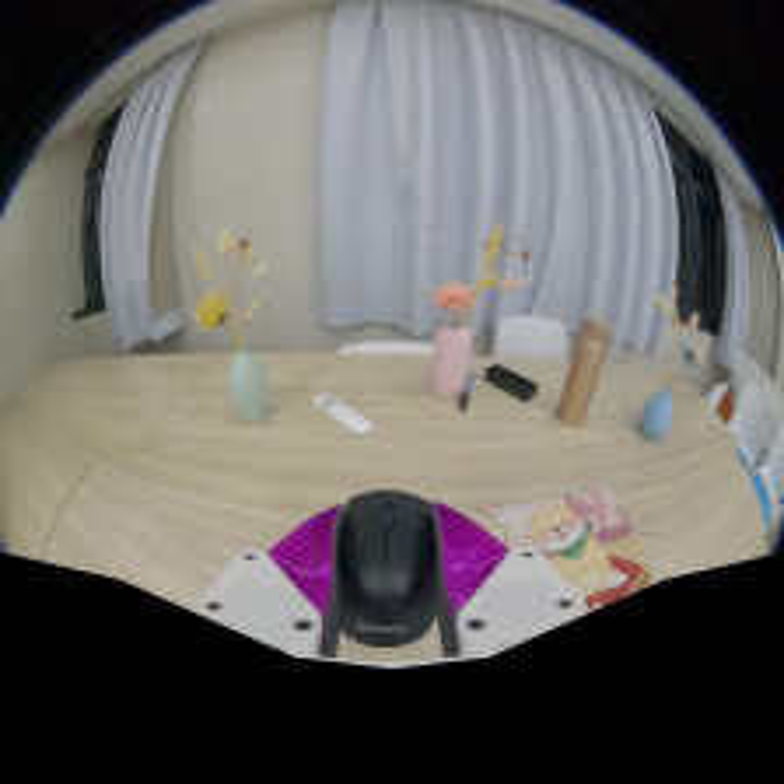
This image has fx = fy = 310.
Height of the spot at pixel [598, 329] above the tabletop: 8.1 inches
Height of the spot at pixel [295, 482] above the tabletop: 0.0 inches
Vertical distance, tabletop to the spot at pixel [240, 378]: 4.0 inches
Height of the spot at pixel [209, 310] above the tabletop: 8.6 inches
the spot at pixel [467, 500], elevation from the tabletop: 0.0 inches
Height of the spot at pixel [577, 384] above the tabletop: 3.6 inches
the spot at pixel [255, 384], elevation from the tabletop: 3.3 inches
